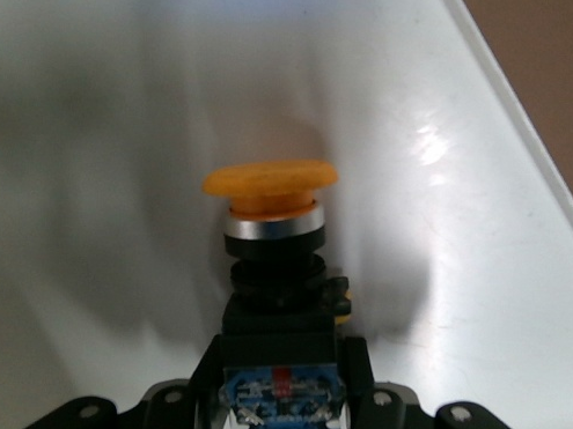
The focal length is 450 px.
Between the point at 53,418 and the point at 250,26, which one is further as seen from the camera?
the point at 250,26

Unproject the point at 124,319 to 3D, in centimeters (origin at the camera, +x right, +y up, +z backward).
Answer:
(-5.7, -3.7, -16.5)

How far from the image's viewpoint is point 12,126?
6.03 inches

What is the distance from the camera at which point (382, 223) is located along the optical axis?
0.484 feet

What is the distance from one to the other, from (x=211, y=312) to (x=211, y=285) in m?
0.010

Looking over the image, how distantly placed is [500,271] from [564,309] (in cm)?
2.6

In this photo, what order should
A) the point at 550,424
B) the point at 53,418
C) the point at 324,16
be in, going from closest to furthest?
the point at 53,418 < the point at 324,16 < the point at 550,424

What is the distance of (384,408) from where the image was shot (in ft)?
0.366

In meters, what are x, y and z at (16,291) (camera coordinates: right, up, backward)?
(-0.095, -0.027, -0.166)

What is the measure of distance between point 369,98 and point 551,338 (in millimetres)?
104

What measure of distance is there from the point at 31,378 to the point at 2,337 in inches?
0.73

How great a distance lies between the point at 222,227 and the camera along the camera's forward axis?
15.4cm

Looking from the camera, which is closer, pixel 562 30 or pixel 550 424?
pixel 562 30

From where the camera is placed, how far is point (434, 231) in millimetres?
146

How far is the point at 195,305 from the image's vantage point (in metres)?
0.161

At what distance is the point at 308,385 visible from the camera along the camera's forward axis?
5.10 inches

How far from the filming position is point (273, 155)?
0.480 ft

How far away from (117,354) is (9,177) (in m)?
0.072

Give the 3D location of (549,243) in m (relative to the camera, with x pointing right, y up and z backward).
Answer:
(0.088, -0.010, -0.143)

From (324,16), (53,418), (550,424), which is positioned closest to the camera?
(53,418)

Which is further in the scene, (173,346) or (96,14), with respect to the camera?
(173,346)

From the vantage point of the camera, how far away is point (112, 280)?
16.2cm
